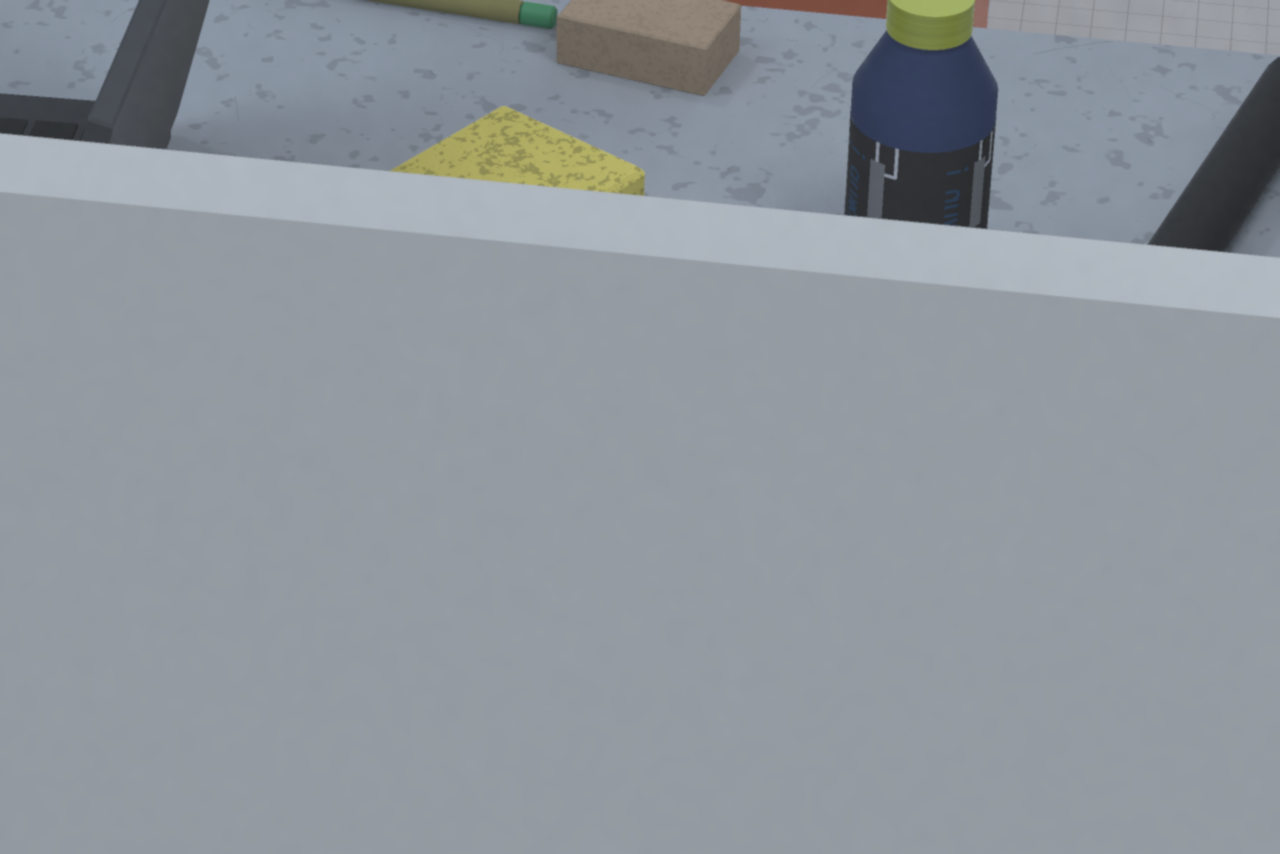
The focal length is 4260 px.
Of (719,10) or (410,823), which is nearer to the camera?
(410,823)

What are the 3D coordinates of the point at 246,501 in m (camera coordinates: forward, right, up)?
(0.818, -0.076, -0.014)

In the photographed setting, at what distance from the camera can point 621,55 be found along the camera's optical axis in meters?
1.640

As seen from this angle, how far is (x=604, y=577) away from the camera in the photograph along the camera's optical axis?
815 mm

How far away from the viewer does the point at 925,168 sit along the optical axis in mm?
1475

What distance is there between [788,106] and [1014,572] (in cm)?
84.5

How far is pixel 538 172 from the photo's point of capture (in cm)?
153.8

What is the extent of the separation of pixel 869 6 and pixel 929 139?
1332 mm

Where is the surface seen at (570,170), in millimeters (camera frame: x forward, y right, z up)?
(1540, -25, 93)

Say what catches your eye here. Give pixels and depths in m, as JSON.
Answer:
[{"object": "bottle", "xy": [923, 120], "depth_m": 1.465}]

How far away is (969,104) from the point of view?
146.8 centimetres

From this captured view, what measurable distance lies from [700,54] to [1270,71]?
0.710 ft

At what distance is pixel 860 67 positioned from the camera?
4.877 ft

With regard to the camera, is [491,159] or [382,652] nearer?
[382,652]

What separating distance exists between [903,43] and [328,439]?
0.687 meters

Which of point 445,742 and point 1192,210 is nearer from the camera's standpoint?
point 445,742

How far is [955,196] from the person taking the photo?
1485mm

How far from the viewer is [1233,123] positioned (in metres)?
1.584
